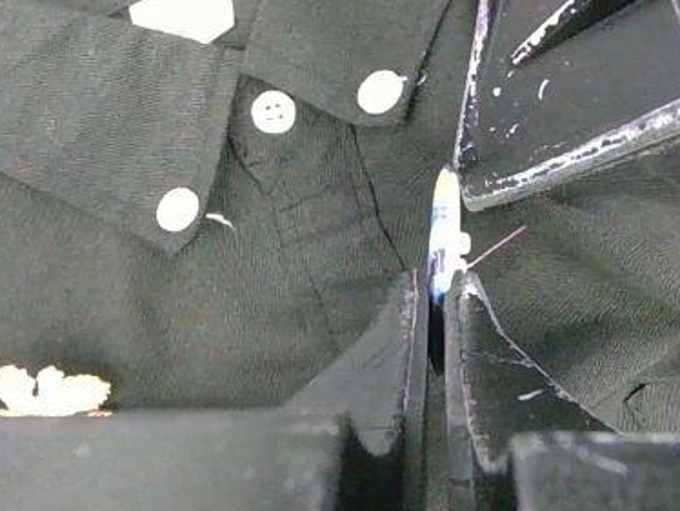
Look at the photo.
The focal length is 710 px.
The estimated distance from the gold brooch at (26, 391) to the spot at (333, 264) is 8.6 cm.
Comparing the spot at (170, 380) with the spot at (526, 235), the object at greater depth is the spot at (170, 380).
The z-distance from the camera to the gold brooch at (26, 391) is 20.0 cm.
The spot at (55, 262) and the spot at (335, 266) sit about 8.0 cm from each other.
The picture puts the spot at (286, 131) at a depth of 20.1 cm.
